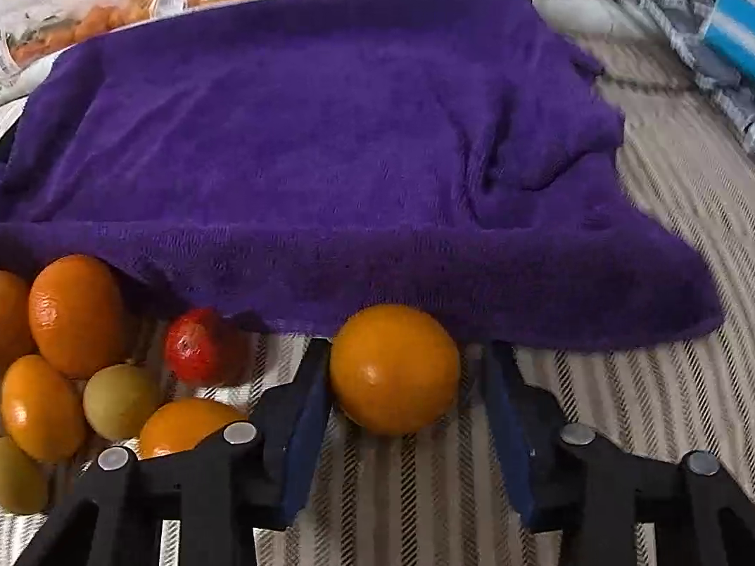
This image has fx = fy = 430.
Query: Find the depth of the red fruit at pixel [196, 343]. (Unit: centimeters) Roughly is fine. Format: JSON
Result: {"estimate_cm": 11}
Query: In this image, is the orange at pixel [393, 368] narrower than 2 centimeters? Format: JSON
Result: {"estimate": false}
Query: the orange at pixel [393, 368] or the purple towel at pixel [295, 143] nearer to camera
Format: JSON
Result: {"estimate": "orange"}
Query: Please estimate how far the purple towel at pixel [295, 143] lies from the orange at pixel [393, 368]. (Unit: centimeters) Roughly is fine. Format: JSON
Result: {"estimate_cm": 13}
